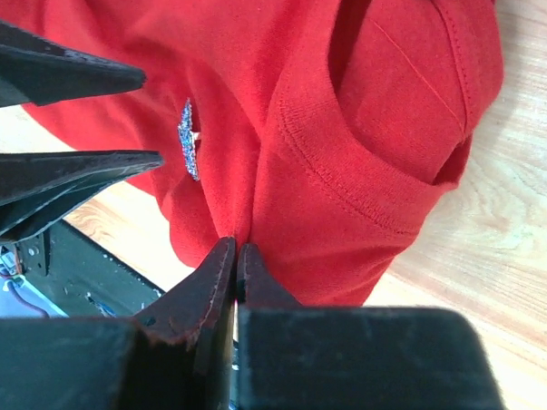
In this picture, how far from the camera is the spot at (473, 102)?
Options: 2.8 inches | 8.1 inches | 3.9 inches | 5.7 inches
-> 5.7 inches
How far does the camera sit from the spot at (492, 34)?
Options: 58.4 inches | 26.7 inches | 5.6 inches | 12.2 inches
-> 5.6 inches
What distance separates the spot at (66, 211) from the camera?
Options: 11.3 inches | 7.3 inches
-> 7.3 inches
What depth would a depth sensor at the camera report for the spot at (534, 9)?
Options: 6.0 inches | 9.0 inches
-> 6.0 inches
